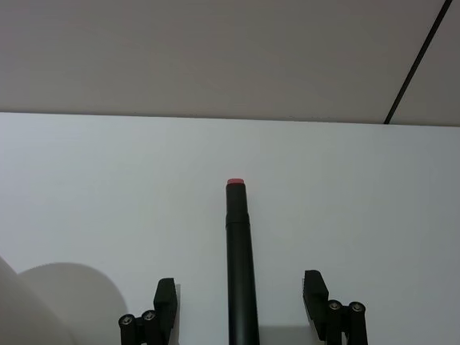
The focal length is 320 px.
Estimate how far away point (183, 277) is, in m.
0.193
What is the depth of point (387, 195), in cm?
23.3
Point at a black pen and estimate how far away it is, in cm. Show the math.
Pixel: (238, 256)
Endpoints: (227, 264), (252, 263)
Apparent size = sqrt((252 - 227)^2 + (264 - 263)^2) = 25 px
Actual size: about 1.5 cm
Depth = focal length * actual size / apparent size = 320 * 1.5 / 25 = 19.2 cm
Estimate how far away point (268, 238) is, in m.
0.210
